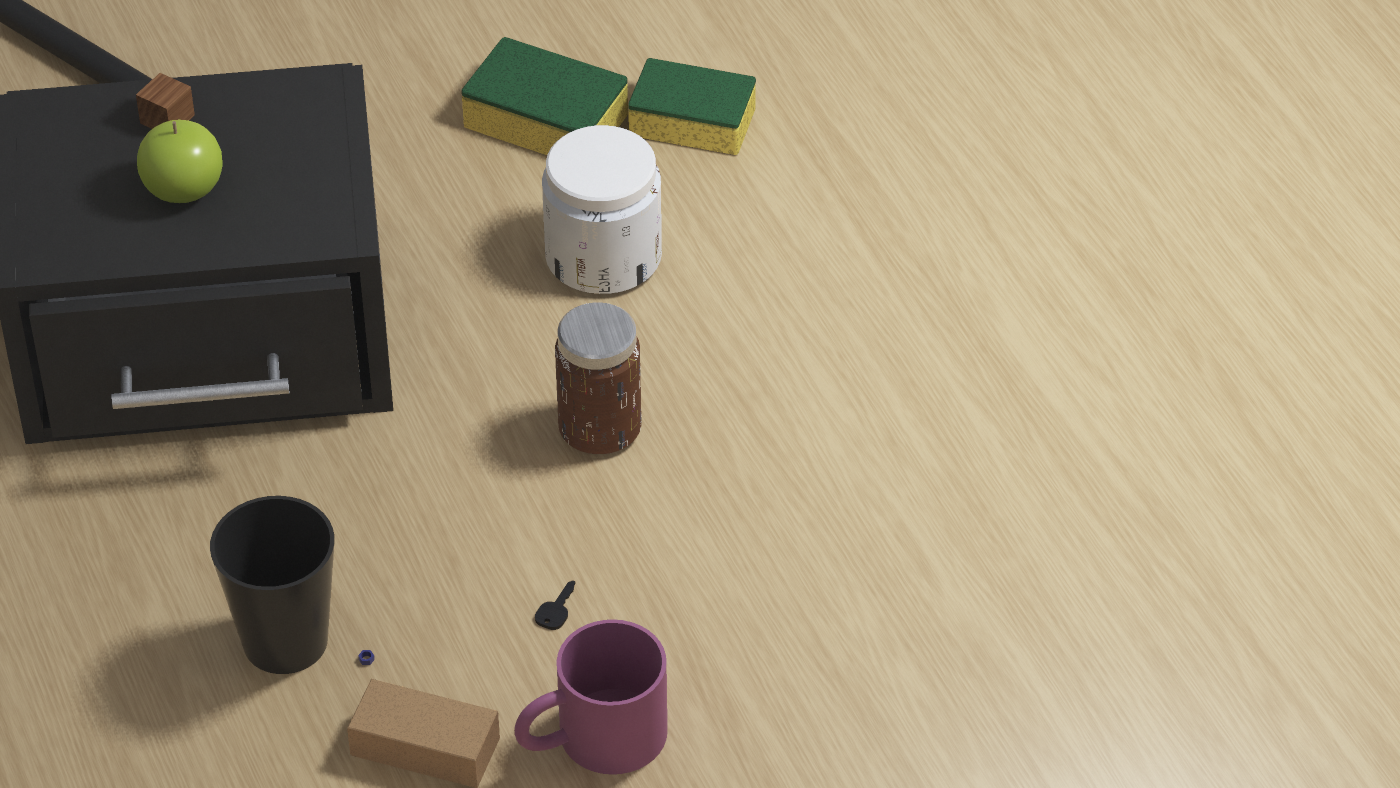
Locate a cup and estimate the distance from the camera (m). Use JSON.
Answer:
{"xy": [277, 579], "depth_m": 2.574}

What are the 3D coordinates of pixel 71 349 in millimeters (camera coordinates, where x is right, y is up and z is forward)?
(-447, 32, 2623)

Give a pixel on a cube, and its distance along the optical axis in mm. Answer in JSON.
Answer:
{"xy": [164, 101], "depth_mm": 2677}

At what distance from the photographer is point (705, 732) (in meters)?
2.522

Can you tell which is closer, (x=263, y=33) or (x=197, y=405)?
(x=197, y=405)

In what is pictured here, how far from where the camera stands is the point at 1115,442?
270.3 cm

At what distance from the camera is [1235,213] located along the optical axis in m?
2.867

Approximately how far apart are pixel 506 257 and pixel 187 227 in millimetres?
300

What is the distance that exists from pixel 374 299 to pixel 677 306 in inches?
10.59

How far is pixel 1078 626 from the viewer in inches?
101.76

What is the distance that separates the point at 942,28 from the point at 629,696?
739 millimetres

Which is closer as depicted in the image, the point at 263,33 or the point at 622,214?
the point at 622,214

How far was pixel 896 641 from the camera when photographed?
2.576m

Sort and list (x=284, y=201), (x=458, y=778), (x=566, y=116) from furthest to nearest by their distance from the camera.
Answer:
(x=566, y=116), (x=284, y=201), (x=458, y=778)

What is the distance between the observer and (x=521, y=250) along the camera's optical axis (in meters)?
2.841

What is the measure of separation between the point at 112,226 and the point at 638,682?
1.649 feet

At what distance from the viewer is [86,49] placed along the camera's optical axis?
296.3 cm

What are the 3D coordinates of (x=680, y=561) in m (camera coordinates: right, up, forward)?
(-0.014, -0.119, 2.626)

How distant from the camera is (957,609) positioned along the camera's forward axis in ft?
8.516
